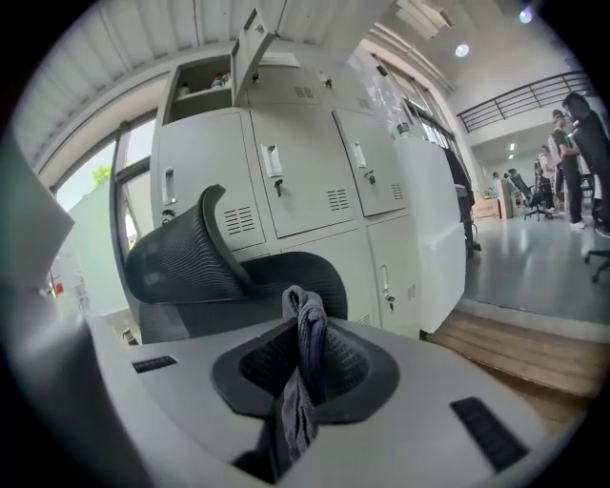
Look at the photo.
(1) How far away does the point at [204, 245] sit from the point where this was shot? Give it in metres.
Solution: approx. 0.121 m
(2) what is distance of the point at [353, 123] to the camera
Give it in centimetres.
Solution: approx. 46.1 cm
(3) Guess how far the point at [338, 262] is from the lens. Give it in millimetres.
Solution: approx. 436 mm
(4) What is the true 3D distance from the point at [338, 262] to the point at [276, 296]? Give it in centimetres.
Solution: approx. 30.0 cm
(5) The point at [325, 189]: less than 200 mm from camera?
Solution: no
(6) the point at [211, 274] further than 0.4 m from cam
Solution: no
